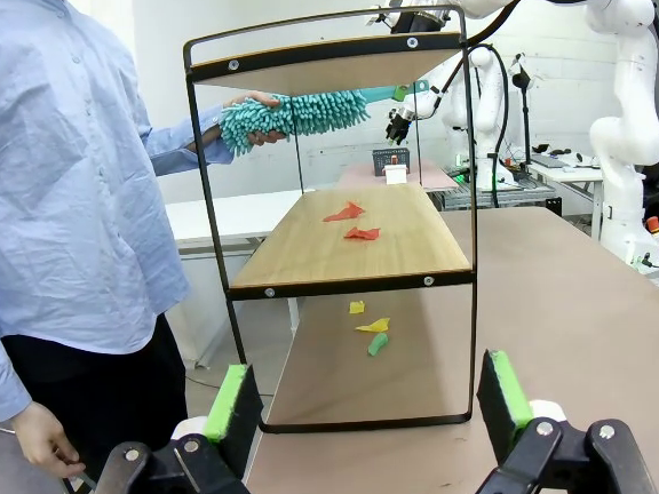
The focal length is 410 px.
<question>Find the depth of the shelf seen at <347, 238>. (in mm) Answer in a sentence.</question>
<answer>The depth of the shelf seen at <347, 238> is 420 mm.</answer>
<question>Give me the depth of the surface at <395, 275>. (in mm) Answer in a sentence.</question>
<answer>Measured from the camera, the surface at <395, 275> is 318 mm away.</answer>
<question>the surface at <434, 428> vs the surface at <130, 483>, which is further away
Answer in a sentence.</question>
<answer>Of the pair the surface at <434, 428> and the surface at <130, 483>, the one farther out is the surface at <434, 428>.</answer>
